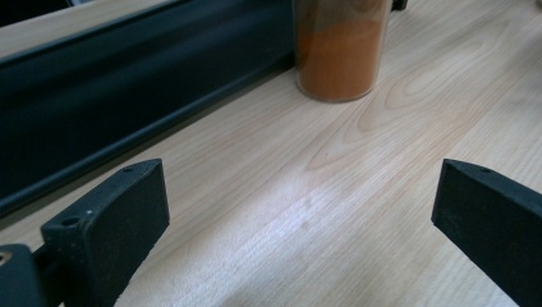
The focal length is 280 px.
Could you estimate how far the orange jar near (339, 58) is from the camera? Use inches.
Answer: Roughly 9.4 inches
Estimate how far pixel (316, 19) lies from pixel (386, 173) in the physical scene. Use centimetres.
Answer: Roughly 13.4 centimetres
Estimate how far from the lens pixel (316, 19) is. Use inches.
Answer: Roughly 8.9 inches
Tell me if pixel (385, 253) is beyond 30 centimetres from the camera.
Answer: Nope
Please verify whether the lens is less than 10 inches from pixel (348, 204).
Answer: Yep
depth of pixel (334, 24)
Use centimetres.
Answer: Roughly 22.2 centimetres
